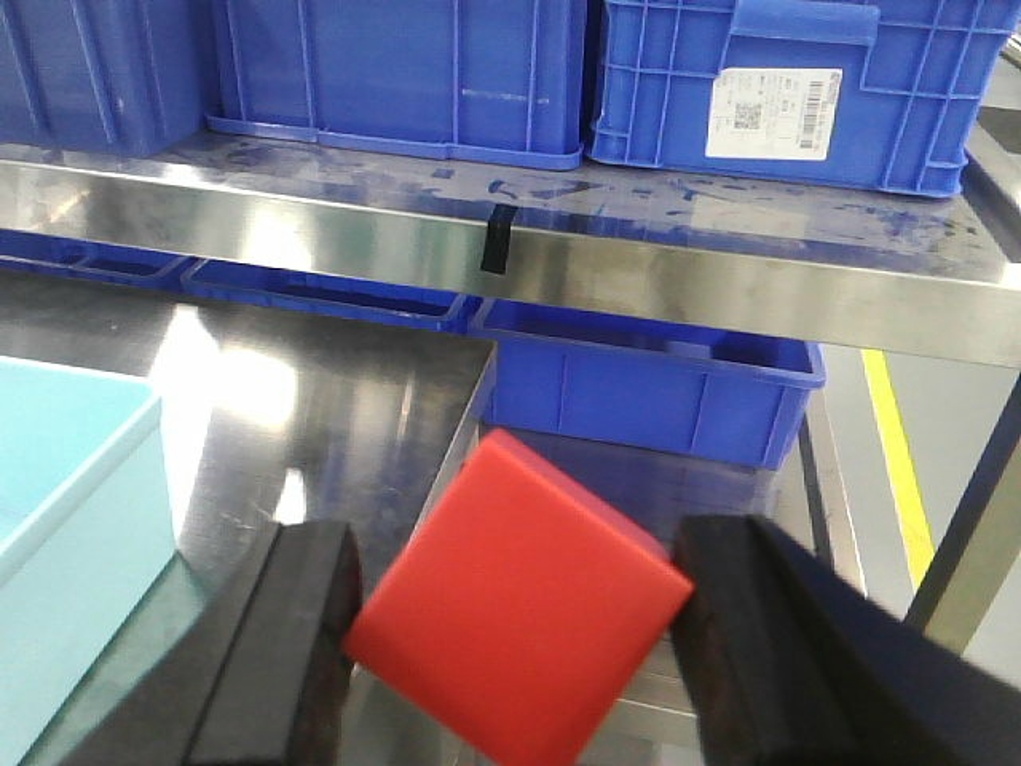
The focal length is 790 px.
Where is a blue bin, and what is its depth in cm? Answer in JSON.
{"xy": [823, 91], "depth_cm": 63.5}
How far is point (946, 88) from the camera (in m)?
0.61
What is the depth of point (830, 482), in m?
1.03
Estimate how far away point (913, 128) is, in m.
0.63
